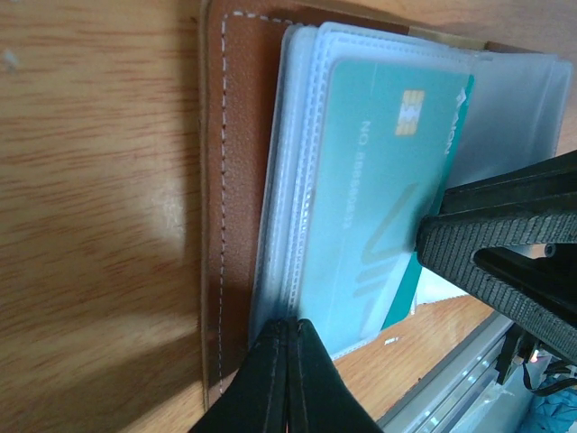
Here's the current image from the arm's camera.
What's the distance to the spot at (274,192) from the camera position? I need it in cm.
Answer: Somewhere near 7.6 centimeters.
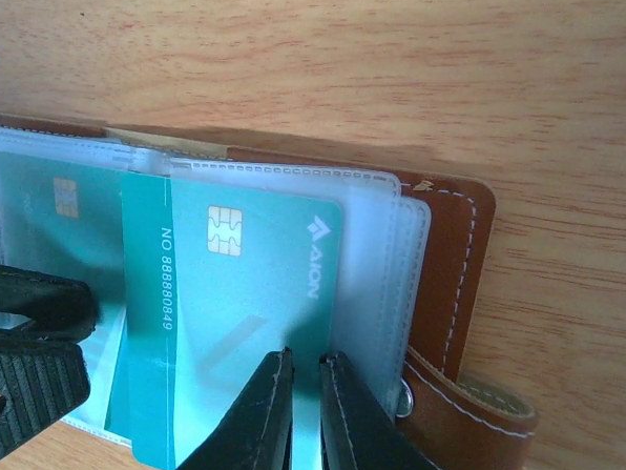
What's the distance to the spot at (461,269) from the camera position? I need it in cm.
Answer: Somewhere near 8.3 centimeters.
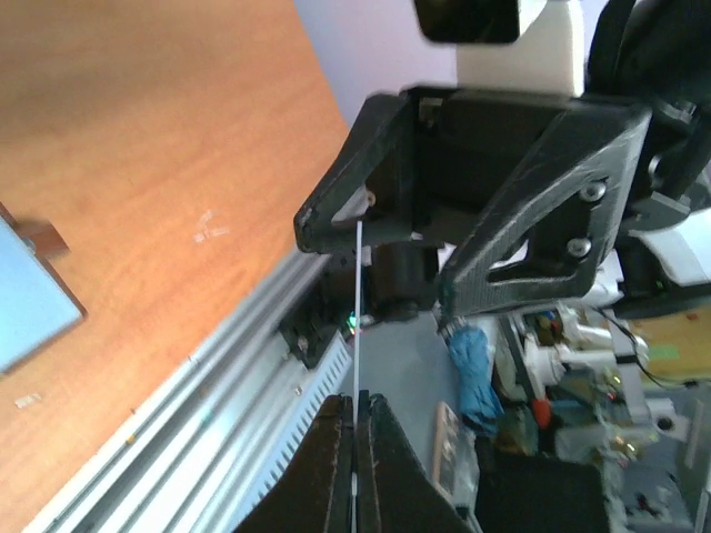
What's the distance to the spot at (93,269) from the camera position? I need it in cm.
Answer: Somewhere near 30.7 centimeters.
